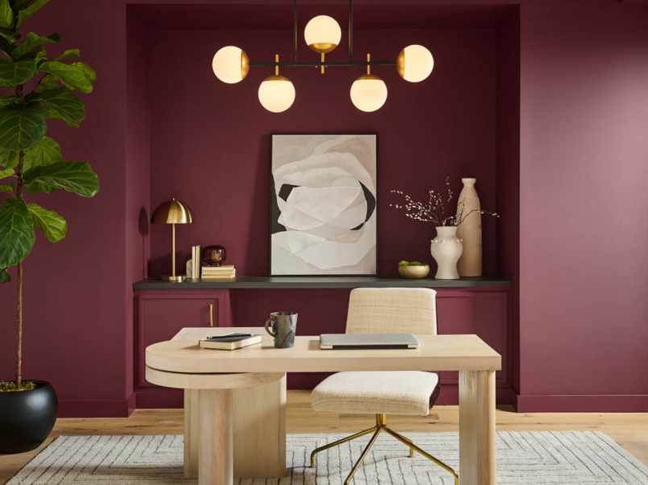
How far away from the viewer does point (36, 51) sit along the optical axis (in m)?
3.37

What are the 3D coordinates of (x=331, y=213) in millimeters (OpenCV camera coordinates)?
(53, -211, 4594)

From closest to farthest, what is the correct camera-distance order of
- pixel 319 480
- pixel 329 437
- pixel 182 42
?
pixel 319 480, pixel 329 437, pixel 182 42

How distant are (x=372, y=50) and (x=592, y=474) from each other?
10.3 feet

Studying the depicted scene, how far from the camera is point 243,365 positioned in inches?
88.0

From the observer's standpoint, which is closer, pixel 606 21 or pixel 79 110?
pixel 79 110

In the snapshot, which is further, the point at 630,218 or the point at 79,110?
the point at 630,218

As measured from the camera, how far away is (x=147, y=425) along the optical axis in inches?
150

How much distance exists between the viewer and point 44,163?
3.57 m

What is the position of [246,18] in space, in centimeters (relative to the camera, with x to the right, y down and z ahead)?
(-53, -154, 432)

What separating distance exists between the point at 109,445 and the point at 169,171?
2006 millimetres

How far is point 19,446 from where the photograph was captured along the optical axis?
10.8ft

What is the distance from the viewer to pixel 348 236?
15.1 ft

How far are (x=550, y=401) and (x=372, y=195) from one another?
72.4 inches

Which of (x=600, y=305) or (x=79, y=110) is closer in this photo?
(x=79, y=110)

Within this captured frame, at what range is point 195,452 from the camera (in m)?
2.96

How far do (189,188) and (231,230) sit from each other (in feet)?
1.43

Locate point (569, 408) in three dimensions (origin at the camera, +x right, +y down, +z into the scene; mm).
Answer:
(1571, 1063, 4032)

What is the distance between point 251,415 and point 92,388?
58.8 inches

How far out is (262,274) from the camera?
4651 mm

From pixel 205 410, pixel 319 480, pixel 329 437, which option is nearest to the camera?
pixel 205 410

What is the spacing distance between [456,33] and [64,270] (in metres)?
3.17

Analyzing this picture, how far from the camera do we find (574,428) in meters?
3.73
